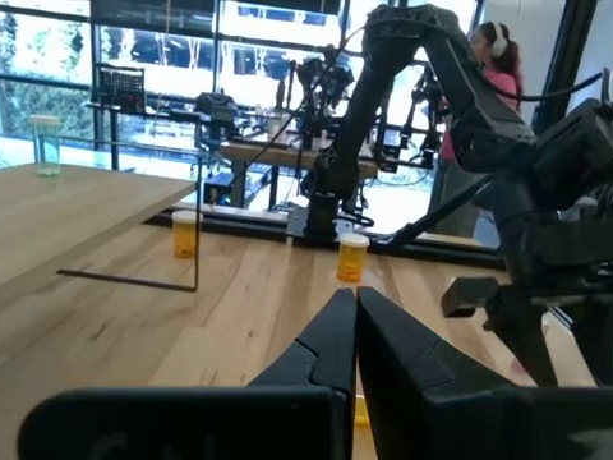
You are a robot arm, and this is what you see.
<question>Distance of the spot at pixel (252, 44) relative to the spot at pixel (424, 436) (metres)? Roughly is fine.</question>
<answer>Around 4.08 metres</answer>
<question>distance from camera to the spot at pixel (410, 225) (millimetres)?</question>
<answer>Around 771 millimetres</answer>
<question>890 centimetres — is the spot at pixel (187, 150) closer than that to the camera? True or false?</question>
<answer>True</answer>
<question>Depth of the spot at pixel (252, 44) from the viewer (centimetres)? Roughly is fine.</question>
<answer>Around 373 centimetres</answer>
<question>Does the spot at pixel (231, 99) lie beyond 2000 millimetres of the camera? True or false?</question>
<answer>True</answer>
